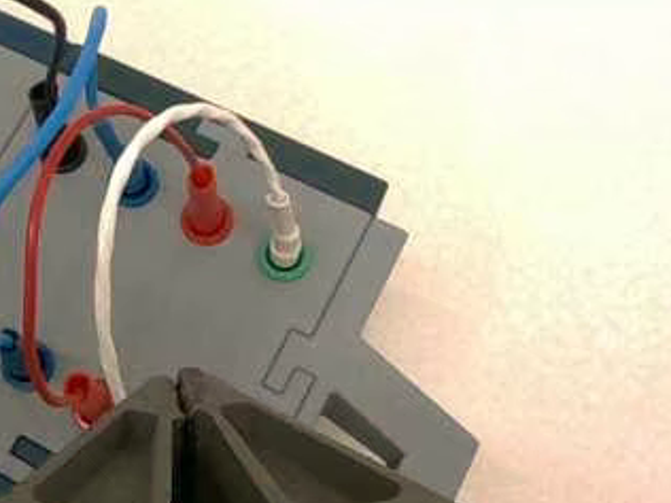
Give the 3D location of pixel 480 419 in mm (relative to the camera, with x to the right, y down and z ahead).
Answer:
(45, 55, 313)

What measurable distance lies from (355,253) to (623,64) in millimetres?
160

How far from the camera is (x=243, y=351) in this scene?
23.1cm

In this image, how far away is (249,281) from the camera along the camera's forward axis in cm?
23.7

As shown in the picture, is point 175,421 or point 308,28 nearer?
point 175,421

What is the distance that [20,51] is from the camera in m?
0.252

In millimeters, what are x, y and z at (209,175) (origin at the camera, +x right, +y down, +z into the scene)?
(-33, -20, 230)

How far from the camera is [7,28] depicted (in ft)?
0.835

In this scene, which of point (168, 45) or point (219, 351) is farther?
point (168, 45)

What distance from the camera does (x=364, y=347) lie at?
23.4cm

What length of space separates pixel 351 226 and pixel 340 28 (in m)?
0.119

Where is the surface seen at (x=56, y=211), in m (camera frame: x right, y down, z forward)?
(-0.076, -0.011, 0.238)

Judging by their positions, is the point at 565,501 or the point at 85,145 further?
the point at 565,501

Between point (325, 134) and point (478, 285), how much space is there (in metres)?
0.073

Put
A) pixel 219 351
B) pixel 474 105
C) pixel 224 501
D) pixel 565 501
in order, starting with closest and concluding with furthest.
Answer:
pixel 224 501 < pixel 219 351 < pixel 565 501 < pixel 474 105

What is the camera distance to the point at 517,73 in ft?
1.137

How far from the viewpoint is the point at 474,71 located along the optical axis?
345mm

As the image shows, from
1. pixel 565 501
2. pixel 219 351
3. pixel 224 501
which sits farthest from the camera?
pixel 565 501

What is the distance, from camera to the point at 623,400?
1.050 ft

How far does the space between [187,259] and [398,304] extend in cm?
10.4

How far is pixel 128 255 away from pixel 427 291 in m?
0.122

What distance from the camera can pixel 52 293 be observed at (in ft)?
0.758

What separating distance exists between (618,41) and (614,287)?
0.300ft
